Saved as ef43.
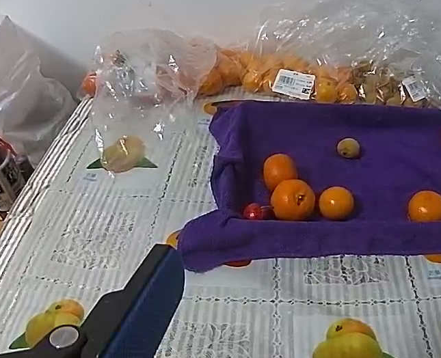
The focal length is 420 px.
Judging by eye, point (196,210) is 440 mm from the camera.
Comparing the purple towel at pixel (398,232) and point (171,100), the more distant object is point (171,100).
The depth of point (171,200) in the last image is 452 mm.
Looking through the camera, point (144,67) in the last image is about 550 mm away.
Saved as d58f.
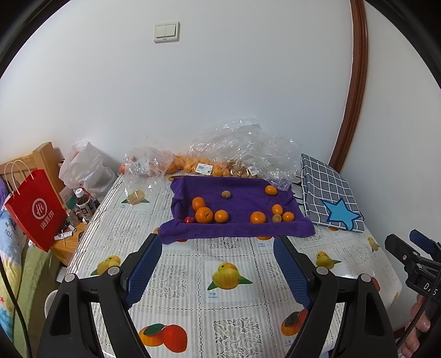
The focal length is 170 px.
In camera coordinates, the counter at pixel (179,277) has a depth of 290 mm.
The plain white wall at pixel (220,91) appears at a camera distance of 536 mm.
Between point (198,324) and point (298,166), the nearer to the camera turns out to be point (198,324).
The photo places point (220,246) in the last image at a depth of 367 mm.
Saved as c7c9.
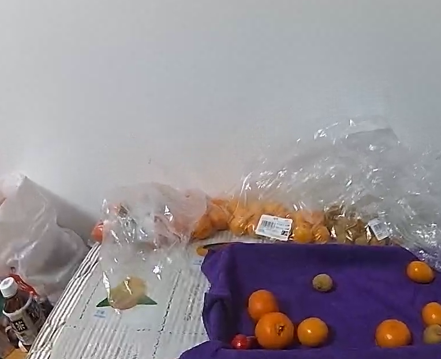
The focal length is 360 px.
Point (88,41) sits 603 mm from the camera.
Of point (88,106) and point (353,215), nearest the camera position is point (353,215).
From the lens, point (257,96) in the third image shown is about 612 mm away.
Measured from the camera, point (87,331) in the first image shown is 86 mm away.
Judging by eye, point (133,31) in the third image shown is 591 mm from the camera.
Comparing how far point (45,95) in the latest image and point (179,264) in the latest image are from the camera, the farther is point (45,95) in the latest image.
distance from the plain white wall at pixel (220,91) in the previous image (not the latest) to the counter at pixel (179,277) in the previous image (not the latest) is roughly 589 mm
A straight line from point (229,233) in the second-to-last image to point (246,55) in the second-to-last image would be 588 mm long.
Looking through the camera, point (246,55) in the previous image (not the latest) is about 452 mm away.
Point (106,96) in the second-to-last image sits 487 mm from the camera.
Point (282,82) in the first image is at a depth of 586 mm.
